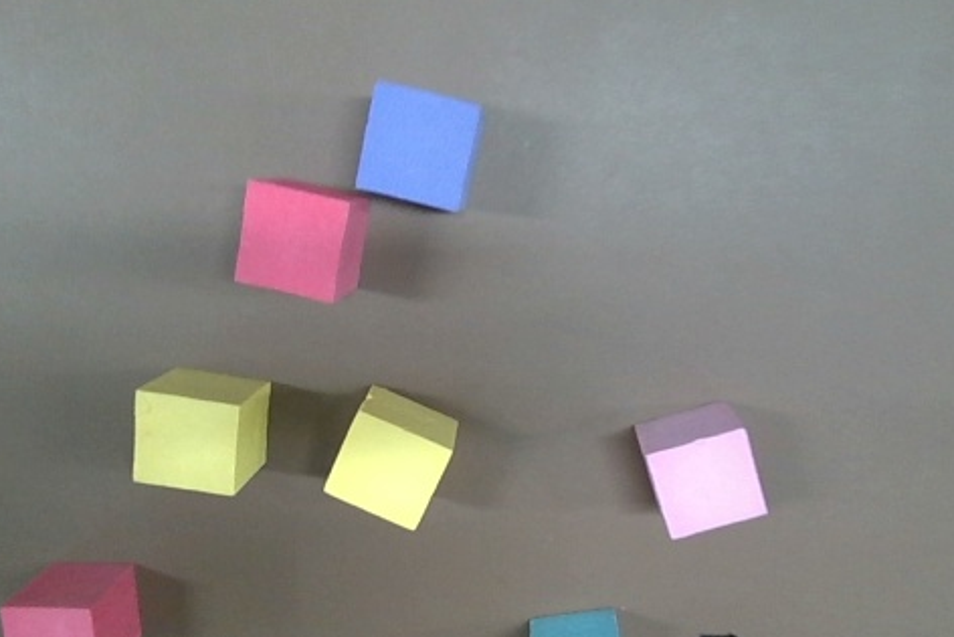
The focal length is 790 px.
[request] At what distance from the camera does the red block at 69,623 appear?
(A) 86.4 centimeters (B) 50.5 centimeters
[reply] B
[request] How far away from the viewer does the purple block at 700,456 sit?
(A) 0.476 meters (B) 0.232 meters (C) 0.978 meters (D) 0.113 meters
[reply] A
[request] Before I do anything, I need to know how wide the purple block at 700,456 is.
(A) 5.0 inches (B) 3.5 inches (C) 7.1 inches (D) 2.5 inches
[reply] D
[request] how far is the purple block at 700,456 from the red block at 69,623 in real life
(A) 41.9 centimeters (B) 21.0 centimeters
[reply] A
